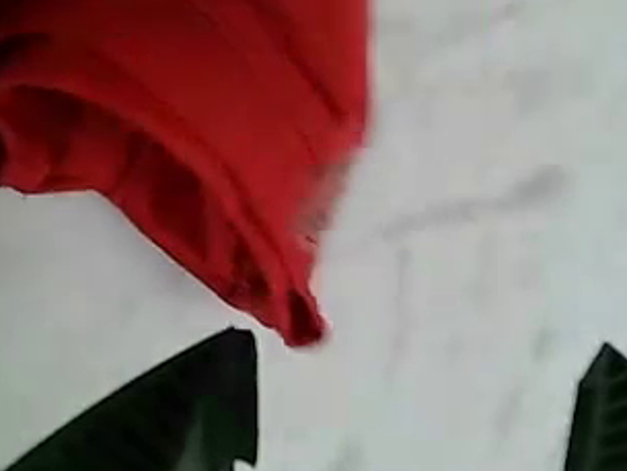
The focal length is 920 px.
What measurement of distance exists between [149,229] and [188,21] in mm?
53

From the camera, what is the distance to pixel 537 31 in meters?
0.244

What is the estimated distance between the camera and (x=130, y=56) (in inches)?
7.59

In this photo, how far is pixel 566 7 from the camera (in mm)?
245

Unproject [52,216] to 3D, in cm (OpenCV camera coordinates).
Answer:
(-6.5, -0.5, 23.2)

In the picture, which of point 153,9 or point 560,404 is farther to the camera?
point 560,404

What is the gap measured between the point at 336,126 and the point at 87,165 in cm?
6.2

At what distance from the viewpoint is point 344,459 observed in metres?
0.246

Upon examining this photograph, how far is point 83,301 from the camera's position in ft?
0.767

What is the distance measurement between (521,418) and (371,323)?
0.049 meters

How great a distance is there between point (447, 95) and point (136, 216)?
0.282 ft

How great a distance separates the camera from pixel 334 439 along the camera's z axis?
0.245 meters

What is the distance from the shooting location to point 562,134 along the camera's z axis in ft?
0.809

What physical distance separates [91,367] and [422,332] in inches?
3.40

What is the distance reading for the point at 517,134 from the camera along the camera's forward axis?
245 mm

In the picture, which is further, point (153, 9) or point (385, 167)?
point (385, 167)

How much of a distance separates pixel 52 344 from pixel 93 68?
0.079 m

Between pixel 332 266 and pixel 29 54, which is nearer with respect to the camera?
pixel 29 54

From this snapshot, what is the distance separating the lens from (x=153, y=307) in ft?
0.775

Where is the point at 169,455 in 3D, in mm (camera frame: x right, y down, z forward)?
(-17, 25, 107)

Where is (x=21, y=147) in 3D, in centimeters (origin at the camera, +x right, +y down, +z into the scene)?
(-6.6, -2.0, 20.8)
